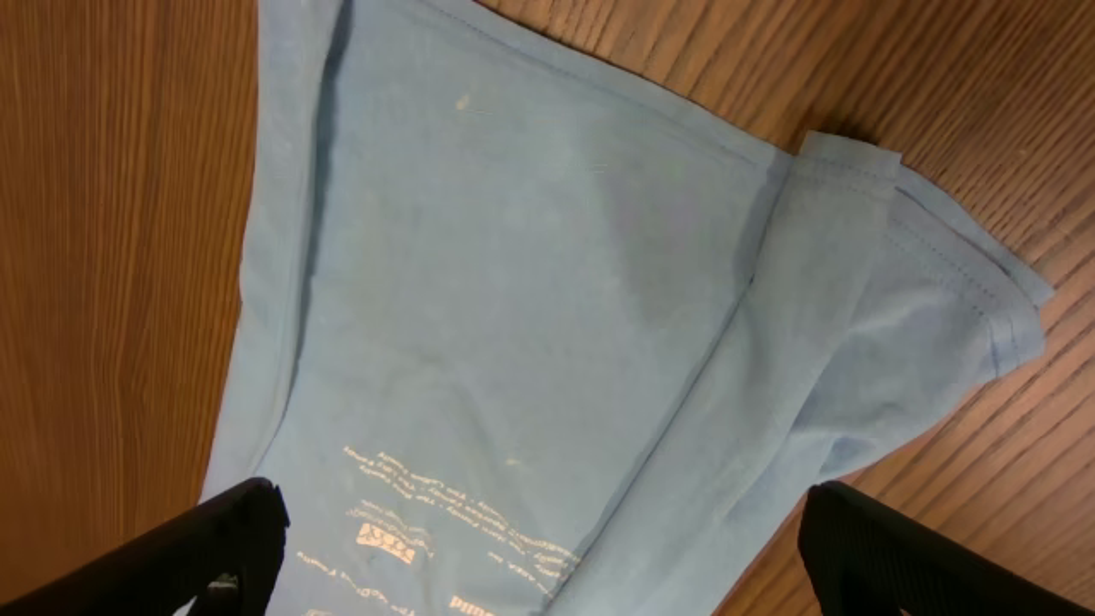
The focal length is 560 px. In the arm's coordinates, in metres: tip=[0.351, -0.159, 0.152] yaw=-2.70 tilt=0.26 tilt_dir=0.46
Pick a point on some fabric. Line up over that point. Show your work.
Fabric: pixel (609, 319)
Going straight down, the gripper lands at: (641, 236)
Error right in the picture ~ -0.010 m
Error up in the picture ~ -0.040 m
Picture right, in the arm's axes = (cos(yaw), sin(yaw)) = (cos(-2.70), sin(-2.70)) = (-0.904, -0.427)
Picture up, in the arm's axes = (-sin(yaw), cos(yaw)) = (0.427, -0.904)
Move = error right * picture right + error up * picture up = -0.010 * (-0.904, -0.427) + (-0.040) * (0.427, -0.904) = (-0.008, 0.040) m
New position = tip + move = (0.351, -0.159) + (-0.008, 0.040) = (0.343, -0.119) m
Length of the move = sqrt((-0.008)**2 + 0.040**2) = 0.041 m
Lined up already (within 0.02 m)? 0.041 >= 0.02, so no
